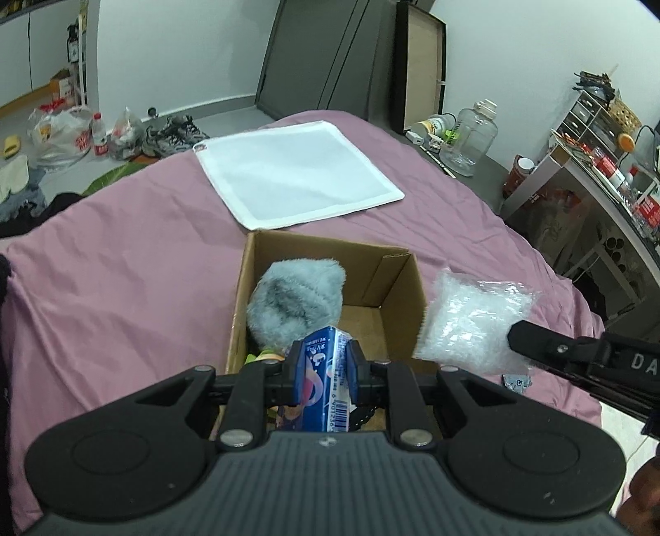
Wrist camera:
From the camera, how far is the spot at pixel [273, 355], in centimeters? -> around 23.8 cm
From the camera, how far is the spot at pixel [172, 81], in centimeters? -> around 104.7 cm
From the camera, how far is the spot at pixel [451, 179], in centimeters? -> around 62.6 cm
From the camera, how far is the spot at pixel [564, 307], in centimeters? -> around 49.1 cm
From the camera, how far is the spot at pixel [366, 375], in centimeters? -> around 10.1 cm
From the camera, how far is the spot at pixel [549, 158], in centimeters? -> around 49.7 cm
